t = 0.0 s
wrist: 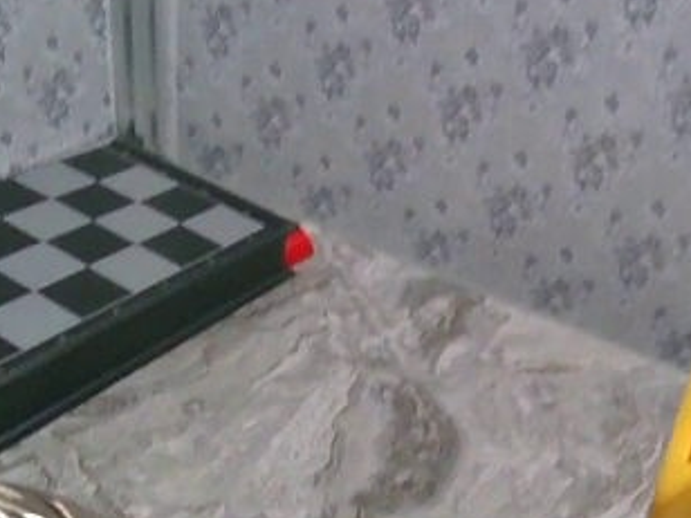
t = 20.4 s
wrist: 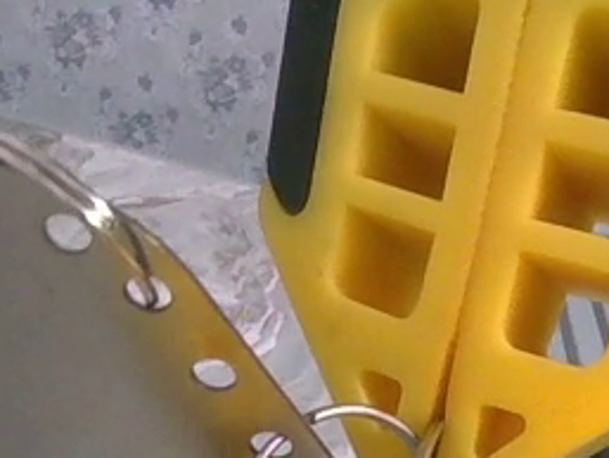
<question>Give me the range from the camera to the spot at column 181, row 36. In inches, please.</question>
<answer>Around 27.1 inches</answer>
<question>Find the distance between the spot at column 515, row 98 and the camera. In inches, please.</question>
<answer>Around 3.5 inches</answer>
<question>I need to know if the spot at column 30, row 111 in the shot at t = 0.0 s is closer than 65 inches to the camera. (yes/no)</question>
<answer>Yes</answer>
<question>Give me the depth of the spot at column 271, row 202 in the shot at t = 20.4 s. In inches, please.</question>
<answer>Around 4.1 inches</answer>
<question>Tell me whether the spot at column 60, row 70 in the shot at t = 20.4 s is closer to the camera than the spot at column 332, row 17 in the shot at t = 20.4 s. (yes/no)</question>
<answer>No</answer>
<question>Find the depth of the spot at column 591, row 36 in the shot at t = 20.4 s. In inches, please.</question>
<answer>Around 3.4 inches</answer>
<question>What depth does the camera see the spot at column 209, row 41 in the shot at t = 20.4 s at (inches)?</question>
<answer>Around 27.1 inches</answer>
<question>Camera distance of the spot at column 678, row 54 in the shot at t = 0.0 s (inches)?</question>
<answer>Around 24.3 inches</answer>
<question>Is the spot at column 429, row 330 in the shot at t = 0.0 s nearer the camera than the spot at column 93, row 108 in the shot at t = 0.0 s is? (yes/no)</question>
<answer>Yes</answer>
